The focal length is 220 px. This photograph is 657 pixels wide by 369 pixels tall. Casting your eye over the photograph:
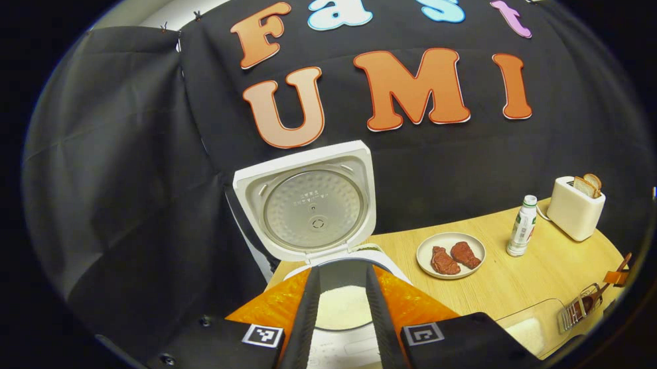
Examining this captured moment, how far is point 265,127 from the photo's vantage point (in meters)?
0.786

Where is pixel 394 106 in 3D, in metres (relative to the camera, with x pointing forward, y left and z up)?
(0.593, -0.201, 0.273)

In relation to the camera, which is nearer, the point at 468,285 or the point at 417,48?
the point at 468,285

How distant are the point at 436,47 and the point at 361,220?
25.55 inches

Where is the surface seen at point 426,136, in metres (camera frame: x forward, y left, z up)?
(0.600, -0.305, 0.174)

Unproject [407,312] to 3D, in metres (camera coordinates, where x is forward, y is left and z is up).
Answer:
(0.080, -0.037, -0.071)

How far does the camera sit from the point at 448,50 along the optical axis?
465 millimetres

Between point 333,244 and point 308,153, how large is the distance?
0.236 metres

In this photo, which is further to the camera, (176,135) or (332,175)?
(176,135)

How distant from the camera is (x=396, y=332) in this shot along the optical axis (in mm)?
65

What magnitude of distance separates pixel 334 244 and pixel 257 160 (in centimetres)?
60.5

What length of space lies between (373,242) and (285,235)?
368 mm

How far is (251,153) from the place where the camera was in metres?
0.879

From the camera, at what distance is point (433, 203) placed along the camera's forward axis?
2.208 ft

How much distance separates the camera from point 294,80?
2.217 ft

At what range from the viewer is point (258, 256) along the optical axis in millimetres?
1090

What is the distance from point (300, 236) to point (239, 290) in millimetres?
758

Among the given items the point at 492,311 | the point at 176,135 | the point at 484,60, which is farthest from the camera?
the point at 176,135

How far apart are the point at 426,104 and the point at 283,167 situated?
19.69 inches

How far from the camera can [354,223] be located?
1.450ft

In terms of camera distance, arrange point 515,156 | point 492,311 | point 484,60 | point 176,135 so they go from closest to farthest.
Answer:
point 492,311 < point 484,60 < point 515,156 < point 176,135

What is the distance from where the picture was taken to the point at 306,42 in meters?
0.606

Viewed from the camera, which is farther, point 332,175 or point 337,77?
point 337,77
